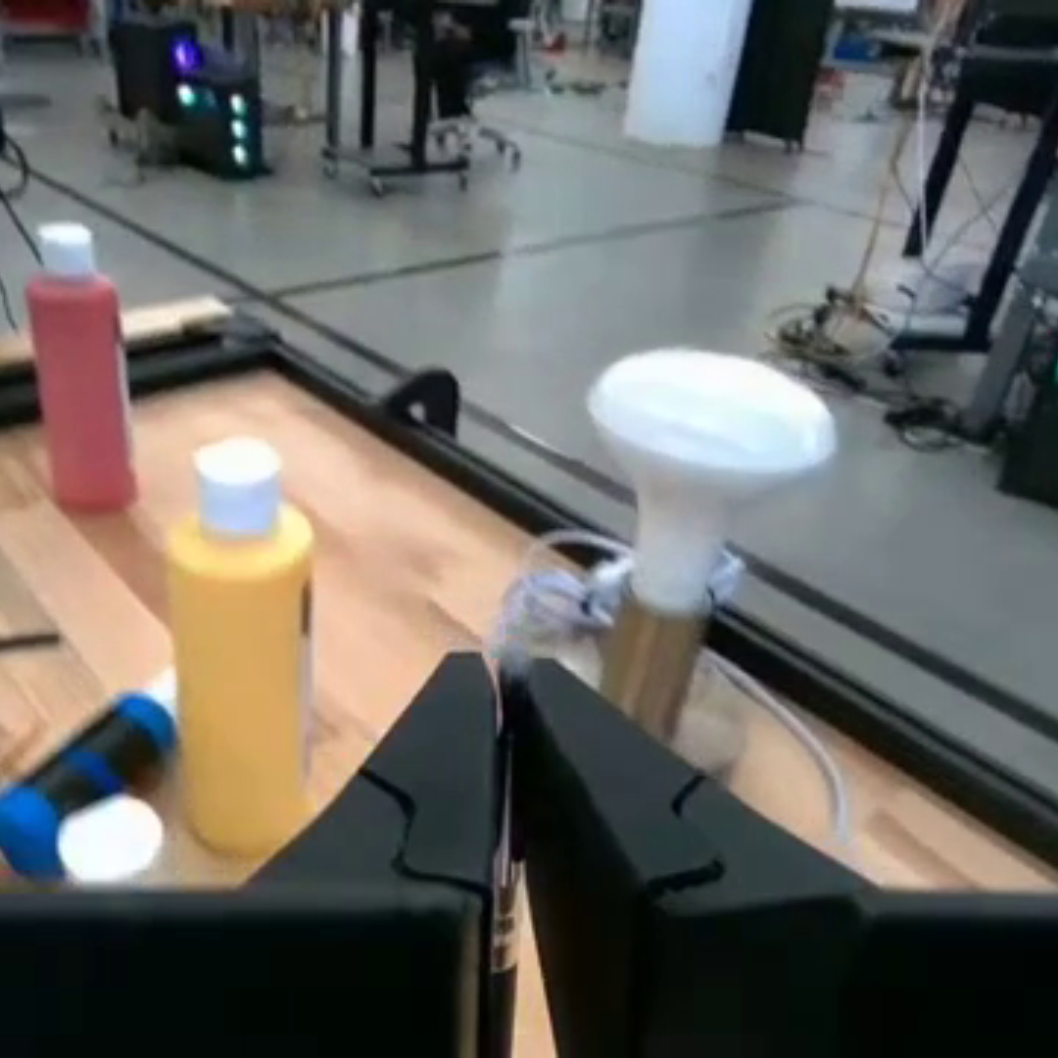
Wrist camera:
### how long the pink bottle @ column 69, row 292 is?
16.4 cm.

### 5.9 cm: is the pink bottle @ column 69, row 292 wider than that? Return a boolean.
False

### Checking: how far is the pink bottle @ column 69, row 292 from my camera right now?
51.0 cm.

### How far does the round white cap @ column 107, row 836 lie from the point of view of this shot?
25.6 cm.

